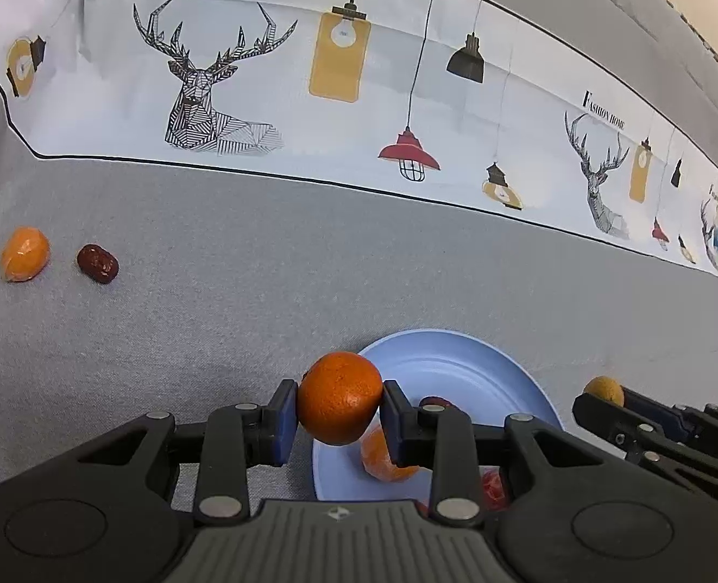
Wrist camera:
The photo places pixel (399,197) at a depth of 42.9 centimeters.
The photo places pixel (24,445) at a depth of 16.1 centimeters.
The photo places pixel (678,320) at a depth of 52.7 centimeters.
